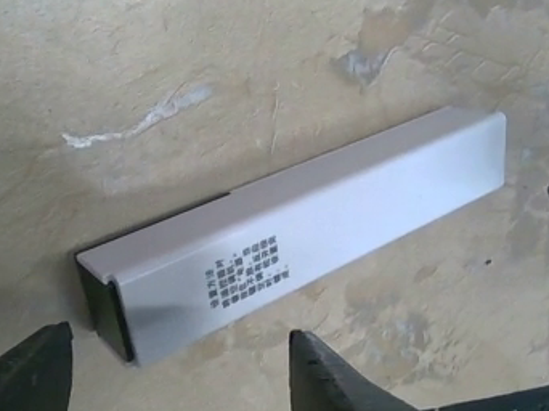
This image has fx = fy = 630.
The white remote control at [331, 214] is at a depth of 18.6 centimetres.
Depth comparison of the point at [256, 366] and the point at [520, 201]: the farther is the point at [520, 201].
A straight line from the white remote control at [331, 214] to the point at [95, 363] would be 8.2 centimetres long.
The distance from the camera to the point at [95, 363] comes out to 17.9 centimetres.
